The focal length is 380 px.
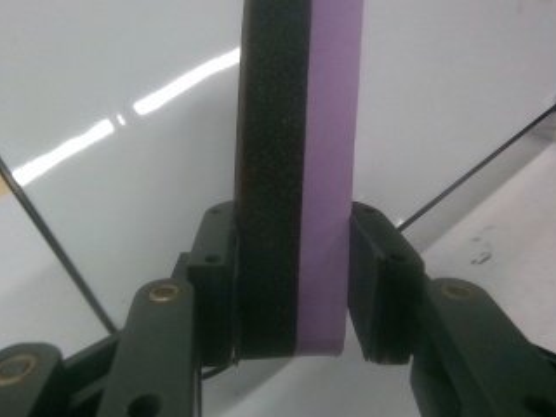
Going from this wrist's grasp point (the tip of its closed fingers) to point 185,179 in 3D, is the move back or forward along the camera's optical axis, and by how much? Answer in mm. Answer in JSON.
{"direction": "forward", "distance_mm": 47}

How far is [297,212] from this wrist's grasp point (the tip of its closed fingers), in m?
0.030

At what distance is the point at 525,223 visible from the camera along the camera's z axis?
22.6 centimetres

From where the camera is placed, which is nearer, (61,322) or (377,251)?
(377,251)

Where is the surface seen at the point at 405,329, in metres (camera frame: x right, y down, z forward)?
(0.025, 0.024, 0.075)

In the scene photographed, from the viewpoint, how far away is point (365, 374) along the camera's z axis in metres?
0.181

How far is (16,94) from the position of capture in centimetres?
14.0

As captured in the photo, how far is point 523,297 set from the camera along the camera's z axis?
196 mm

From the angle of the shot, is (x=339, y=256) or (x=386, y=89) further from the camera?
(x=386, y=89)

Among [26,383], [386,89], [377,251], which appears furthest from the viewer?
[386,89]

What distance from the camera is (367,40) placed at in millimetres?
200

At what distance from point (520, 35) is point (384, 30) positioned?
4.01 inches

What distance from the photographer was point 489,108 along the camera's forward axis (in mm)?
229

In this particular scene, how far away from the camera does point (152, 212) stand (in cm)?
15.5

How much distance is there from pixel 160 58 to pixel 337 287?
0.422 ft

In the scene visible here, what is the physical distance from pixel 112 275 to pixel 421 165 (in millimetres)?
164

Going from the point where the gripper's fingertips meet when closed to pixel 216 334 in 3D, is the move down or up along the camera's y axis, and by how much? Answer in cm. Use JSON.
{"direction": "down", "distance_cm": 1.7}

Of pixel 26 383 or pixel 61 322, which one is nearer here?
pixel 26 383

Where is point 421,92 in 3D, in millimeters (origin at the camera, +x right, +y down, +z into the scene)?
(78, -63, 211)

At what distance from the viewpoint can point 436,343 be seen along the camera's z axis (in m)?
0.065

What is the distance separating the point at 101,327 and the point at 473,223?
22.9 cm

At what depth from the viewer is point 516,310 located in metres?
0.192

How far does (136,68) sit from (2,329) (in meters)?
0.188

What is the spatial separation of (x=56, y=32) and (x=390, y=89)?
0.523 ft

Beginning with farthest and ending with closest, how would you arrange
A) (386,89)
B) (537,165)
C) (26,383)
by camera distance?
(537,165) > (386,89) > (26,383)

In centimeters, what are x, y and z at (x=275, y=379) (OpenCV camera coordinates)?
(-0.2, 8.4, 18.5)

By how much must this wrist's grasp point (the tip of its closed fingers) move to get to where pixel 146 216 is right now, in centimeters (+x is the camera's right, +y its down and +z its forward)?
(-5.7, -0.4, 4.1)
